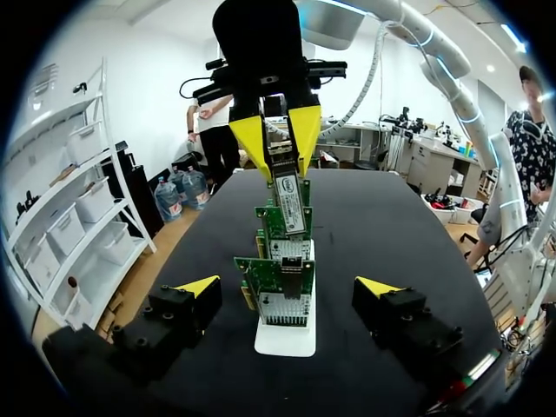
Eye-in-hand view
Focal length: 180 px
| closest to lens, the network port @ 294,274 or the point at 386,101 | The network port @ 294,274. |
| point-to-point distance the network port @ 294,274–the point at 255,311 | 163 mm. |
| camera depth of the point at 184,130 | 2262 mm. |
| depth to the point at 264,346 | 194 mm. |
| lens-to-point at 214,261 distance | 333 mm. |
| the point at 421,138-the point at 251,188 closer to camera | The point at 251,188. |
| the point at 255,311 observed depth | 245 mm. |
